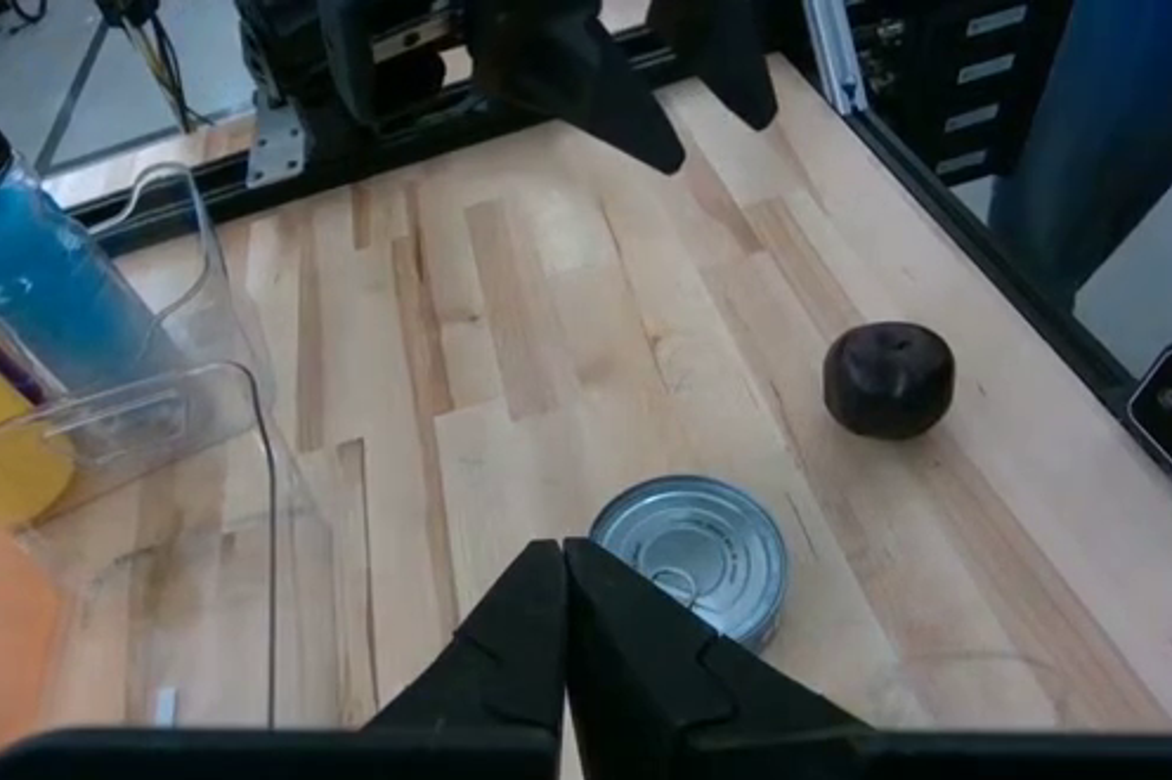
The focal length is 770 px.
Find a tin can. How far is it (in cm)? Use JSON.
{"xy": [684, 523], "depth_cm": 33.7}
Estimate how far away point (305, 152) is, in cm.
63.6
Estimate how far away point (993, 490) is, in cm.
34.1
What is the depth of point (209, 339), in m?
0.55
